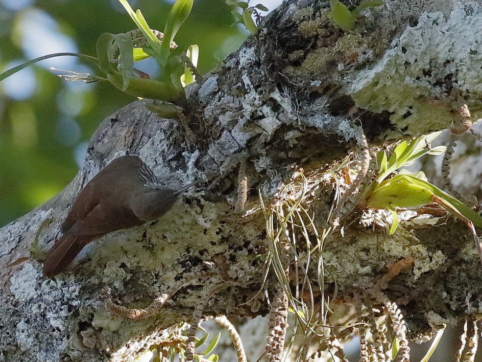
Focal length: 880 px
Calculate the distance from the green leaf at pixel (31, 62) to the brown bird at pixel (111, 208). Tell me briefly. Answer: They're about 16.7 cm apart.
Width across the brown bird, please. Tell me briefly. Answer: roughly 6.1 cm
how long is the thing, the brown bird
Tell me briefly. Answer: About 18.3 cm, I think.
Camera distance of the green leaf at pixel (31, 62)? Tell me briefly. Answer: Depth: 85.7 cm.
